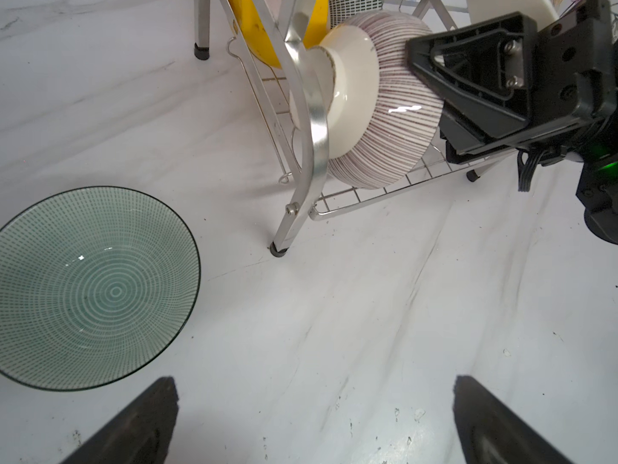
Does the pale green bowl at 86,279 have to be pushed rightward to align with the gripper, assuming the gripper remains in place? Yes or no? yes
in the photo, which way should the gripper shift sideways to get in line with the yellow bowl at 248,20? left
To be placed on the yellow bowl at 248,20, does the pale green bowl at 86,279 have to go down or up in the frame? up
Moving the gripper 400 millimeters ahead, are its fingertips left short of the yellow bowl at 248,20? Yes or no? no
